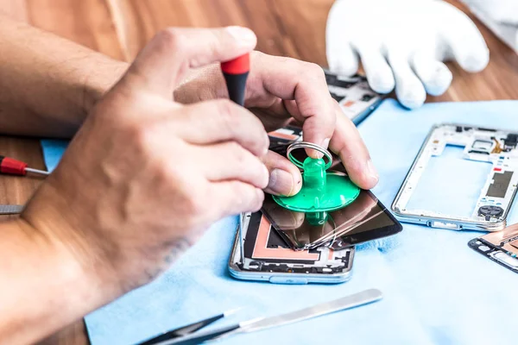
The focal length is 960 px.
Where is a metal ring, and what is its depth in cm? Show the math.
Location: (310, 147)
Opposite edges: (287, 150), (331, 156)
Span in pixels = √((331 − 287)² + (156 − 150)²) = 44 px
Actual span ≈ 2.8 cm
Depth = focal length × actual span ÷ span in pixels = 960 × 2.8 ÷ 44 = 61.1 cm
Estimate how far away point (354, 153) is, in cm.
60.9
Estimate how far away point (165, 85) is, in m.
0.471
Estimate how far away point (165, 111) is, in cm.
46.6
